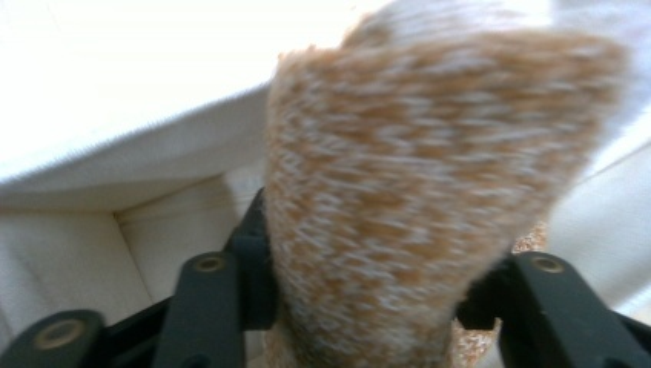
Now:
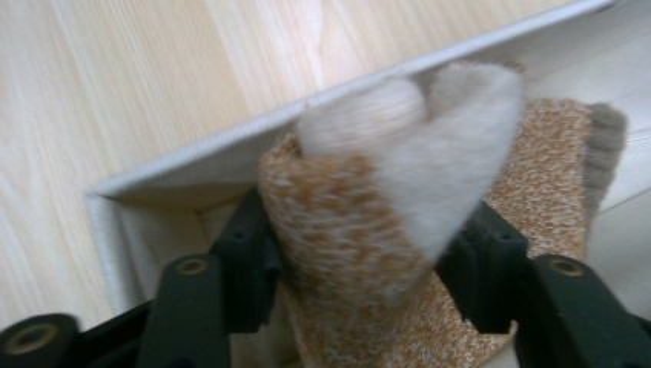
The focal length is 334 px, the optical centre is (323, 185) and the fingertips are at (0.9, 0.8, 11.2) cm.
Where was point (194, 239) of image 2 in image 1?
[111, 255]
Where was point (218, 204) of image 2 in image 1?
[147, 202]
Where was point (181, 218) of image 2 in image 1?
[93, 223]
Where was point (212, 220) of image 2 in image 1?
[139, 223]
